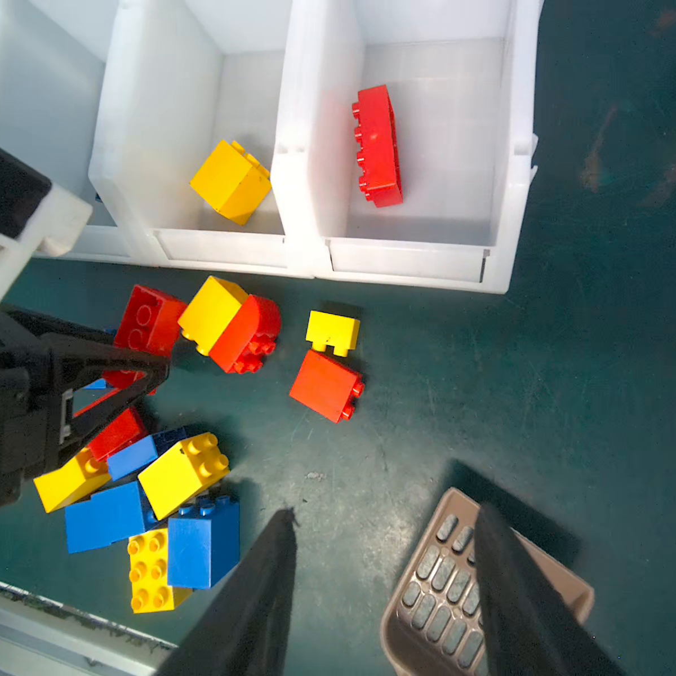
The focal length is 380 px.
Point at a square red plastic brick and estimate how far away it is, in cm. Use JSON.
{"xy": [327, 386], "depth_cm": 25.3}
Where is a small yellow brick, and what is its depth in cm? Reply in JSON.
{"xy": [79, 477], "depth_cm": 26.3}
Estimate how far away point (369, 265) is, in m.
0.24
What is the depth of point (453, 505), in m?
0.23
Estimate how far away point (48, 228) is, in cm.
17.5
